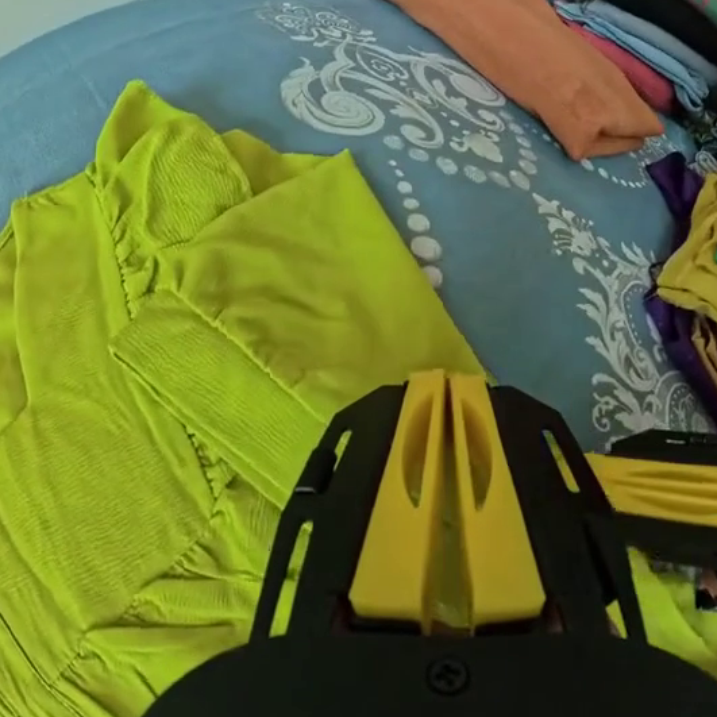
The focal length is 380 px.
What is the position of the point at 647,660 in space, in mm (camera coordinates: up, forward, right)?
(-47, 34, 42)

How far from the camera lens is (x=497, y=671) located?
0.040 m

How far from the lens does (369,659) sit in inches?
1.82

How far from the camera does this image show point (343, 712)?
0.130 feet

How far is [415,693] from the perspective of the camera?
4.0 cm

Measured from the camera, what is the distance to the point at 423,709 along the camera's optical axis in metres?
0.038

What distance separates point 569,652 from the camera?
0.040 meters

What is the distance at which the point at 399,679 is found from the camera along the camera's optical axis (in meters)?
0.043

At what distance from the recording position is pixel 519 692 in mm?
37

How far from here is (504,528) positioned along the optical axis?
0.219 ft
